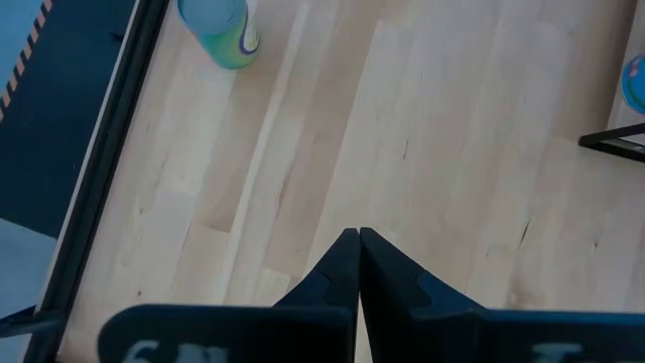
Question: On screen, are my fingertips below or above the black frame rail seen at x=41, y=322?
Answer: The fingertips appear above the black frame rail seen at x=41, y=322 in the picture.

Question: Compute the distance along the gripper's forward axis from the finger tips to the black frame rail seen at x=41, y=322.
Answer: Around 16.8 cm to go.

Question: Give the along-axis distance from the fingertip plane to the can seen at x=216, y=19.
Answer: 23.9 cm in the pointing direction.

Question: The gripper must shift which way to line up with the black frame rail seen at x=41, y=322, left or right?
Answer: My answer: left.

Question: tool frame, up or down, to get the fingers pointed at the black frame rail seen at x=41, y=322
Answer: Shift down.

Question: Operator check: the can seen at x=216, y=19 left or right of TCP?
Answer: Pretty sure it's left.

